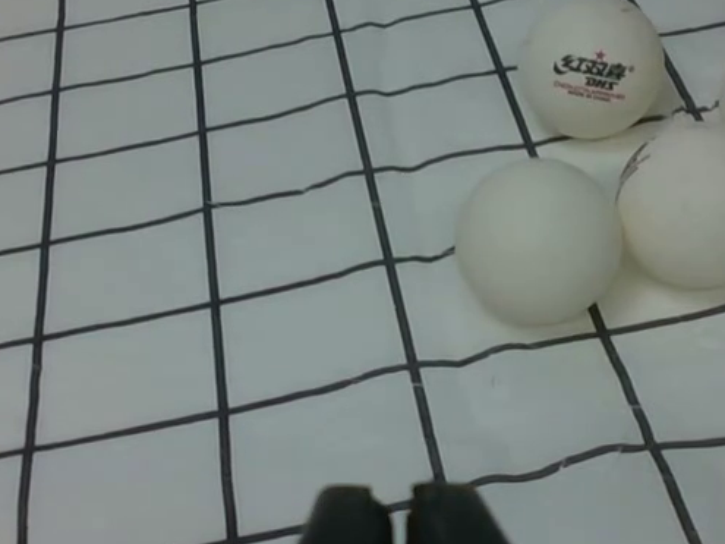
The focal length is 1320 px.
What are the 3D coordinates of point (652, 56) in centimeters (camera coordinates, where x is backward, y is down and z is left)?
(-36.0, -5.9, -7.9)

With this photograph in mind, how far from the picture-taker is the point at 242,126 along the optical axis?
0.390 m

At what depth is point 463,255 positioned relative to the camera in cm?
31.8

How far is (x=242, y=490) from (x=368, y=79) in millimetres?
156

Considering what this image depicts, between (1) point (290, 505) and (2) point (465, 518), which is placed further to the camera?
(1) point (290, 505)

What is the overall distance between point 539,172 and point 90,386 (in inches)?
4.70

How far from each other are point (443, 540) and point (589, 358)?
0.206 metres

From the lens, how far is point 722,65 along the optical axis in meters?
0.383

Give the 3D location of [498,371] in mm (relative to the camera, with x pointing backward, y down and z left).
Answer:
(-303, 23, -31)

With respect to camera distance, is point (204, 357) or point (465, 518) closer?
point (465, 518)

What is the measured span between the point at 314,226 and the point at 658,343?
0.318 feet

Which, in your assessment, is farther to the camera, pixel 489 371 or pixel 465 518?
pixel 489 371

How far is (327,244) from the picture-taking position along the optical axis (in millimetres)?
344

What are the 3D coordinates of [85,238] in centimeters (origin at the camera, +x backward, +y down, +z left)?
(-36.4, -0.9, 7.6)

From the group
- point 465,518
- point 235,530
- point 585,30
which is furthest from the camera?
point 585,30

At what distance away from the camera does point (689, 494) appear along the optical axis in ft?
0.896

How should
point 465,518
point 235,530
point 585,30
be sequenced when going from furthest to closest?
1. point 585,30
2. point 235,530
3. point 465,518

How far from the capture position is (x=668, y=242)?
30.9 centimetres

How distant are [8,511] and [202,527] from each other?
0.151ft

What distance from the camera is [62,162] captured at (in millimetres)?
396

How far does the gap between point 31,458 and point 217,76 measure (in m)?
0.154

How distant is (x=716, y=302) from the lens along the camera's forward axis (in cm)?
31.3

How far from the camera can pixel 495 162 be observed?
36.4 cm
